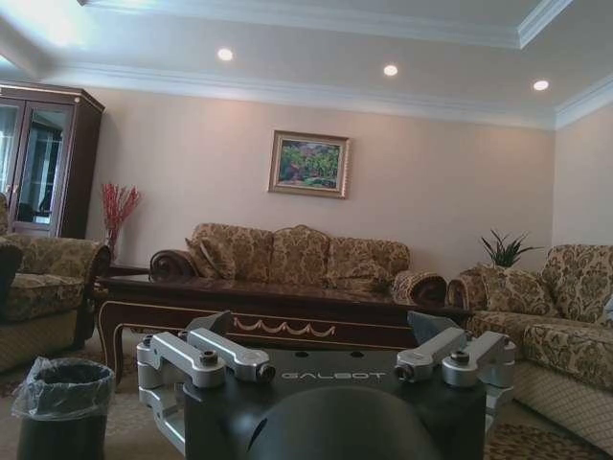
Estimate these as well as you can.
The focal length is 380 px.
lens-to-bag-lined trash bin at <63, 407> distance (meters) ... 0.99
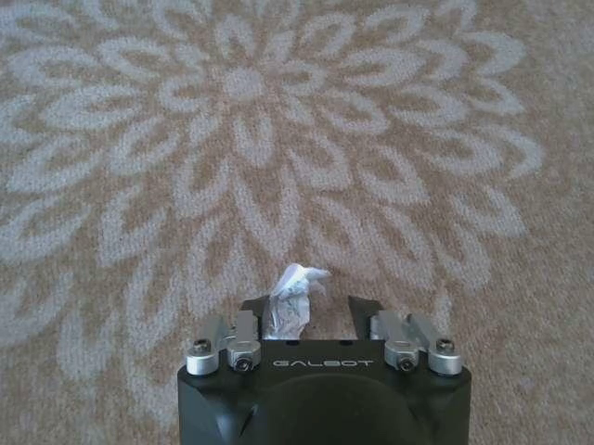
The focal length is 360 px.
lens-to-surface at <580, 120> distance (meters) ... 0.28
